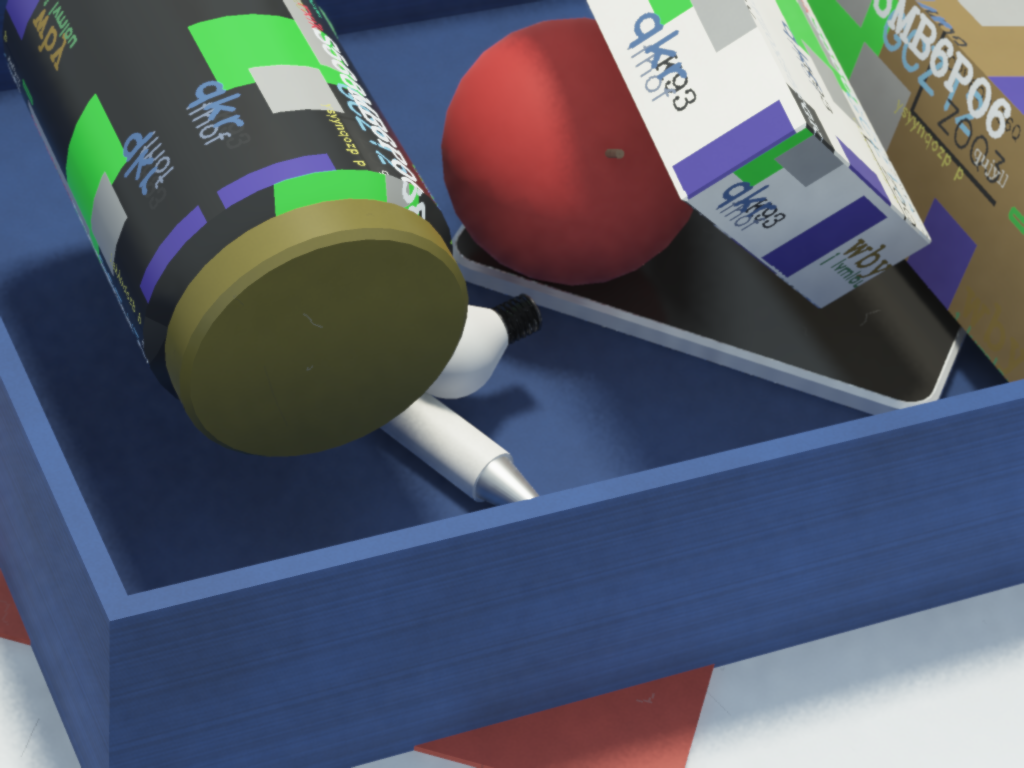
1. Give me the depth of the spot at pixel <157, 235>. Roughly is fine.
It's roughly 67 cm from the lens.
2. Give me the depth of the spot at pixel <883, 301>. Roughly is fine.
It's roughly 82 cm from the lens.
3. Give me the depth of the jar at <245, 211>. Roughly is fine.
It's roughly 66 cm from the lens.
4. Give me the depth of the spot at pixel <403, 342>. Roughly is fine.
It's roughly 69 cm from the lens.
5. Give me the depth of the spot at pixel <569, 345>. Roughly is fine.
It's roughly 80 cm from the lens.
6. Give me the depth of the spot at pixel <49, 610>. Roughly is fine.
It's roughly 67 cm from the lens.
